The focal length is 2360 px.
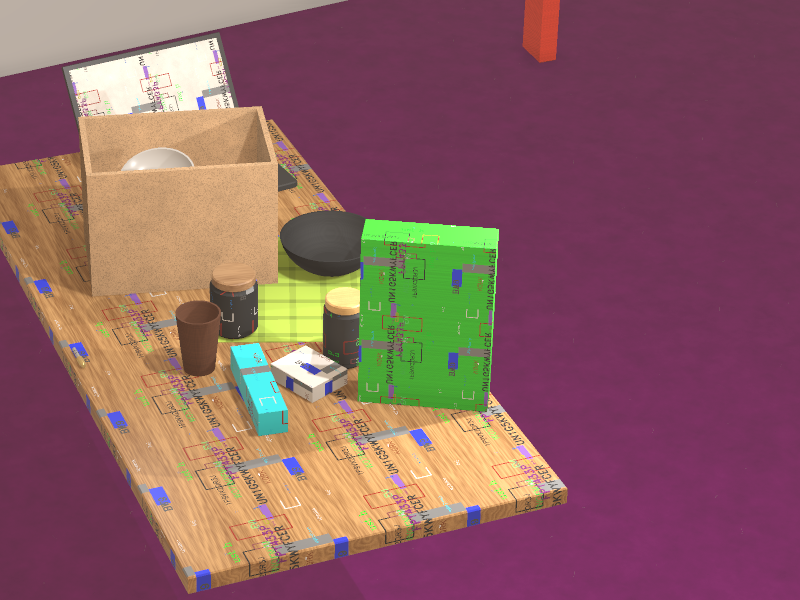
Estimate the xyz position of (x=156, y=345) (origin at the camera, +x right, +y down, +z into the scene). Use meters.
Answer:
(-0.378, 0.071, 3.671)

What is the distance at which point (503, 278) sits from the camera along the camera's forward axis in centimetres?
535.5

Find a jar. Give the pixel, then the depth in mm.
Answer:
(235, 299), 3644 mm

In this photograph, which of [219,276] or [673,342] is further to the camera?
[673,342]

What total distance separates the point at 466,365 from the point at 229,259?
50.2 cm

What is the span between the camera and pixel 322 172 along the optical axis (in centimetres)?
575.4

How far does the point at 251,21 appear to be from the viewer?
6.467 meters

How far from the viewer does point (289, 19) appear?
6.485 m

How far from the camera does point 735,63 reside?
6.327 metres

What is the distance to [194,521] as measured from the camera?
3.293m

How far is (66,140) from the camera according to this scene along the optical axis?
5857 mm

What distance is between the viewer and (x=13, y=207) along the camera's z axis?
4022mm

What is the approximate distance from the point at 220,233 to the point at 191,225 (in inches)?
1.95

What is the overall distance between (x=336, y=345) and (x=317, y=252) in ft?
1.135

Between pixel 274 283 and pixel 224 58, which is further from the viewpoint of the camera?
pixel 224 58

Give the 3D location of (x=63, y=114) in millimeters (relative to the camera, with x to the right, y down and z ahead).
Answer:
(-851, -469, 5974)

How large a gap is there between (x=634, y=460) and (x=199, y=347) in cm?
145.4

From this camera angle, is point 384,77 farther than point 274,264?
Yes
